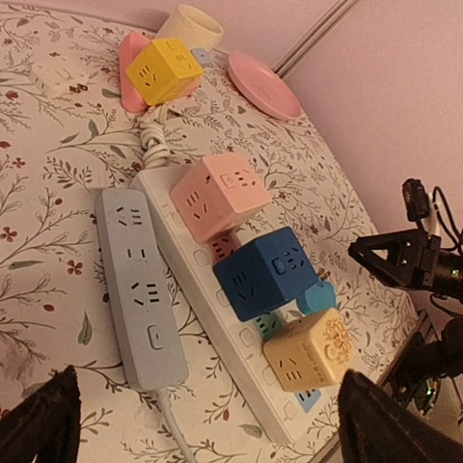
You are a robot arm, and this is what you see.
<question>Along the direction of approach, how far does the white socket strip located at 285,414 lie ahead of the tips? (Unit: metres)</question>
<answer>Roughly 0.10m.</answer>
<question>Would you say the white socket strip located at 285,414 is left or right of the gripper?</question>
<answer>Right.</answer>
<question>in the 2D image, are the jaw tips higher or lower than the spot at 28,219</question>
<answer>Lower.</answer>
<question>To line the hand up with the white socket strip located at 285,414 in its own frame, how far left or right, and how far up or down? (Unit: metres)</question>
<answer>Right by 0.07m; down by 0.18m.</answer>
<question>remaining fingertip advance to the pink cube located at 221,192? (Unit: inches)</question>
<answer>Roughly 8in.</answer>
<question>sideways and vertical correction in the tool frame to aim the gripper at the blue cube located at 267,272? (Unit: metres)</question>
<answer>Right by 0.05m; down by 0.06m.</answer>
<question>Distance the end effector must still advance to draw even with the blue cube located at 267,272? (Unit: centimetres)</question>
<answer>Roughly 15cm.</answer>
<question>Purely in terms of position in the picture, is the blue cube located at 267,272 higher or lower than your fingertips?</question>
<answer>Higher.</answer>
